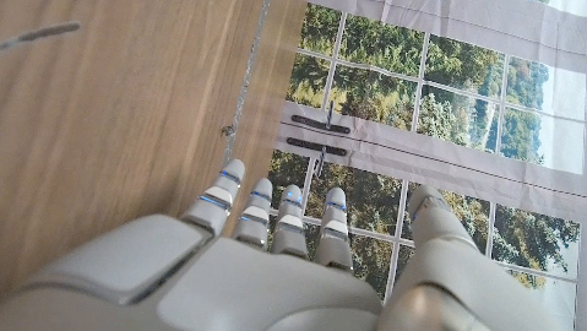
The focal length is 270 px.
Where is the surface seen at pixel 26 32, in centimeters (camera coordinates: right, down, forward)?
(-7.8, -3.6, 9.8)

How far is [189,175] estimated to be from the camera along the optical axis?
22.1cm

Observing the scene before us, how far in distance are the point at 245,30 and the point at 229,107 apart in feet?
0.23

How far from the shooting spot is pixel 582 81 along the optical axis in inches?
22.29

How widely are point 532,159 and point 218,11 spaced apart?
2.210ft

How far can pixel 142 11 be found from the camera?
0.14m

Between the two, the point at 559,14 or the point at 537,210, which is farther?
the point at 559,14

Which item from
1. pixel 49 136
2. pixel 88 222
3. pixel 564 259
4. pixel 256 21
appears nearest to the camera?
pixel 49 136

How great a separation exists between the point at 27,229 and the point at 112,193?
38 mm

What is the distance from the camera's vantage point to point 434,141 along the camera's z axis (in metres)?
0.56

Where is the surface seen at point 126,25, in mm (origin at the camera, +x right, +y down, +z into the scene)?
(-70, -55, 137)

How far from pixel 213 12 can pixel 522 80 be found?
2.305 ft

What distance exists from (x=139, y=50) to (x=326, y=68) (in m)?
0.51

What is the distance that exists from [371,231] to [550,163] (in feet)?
1.44

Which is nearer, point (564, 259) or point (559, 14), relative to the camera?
point (564, 259)

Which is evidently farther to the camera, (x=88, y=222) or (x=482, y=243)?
(x=482, y=243)

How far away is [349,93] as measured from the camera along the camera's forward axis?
59.5 centimetres

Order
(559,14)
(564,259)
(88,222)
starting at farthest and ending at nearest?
(559,14) → (564,259) → (88,222)

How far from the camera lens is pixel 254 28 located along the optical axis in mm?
309

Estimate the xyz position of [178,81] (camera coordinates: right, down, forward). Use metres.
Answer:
(-0.068, -0.046, 0.184)

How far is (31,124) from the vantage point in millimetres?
104

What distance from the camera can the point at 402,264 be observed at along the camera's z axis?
0.51 meters

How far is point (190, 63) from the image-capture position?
0.639ft
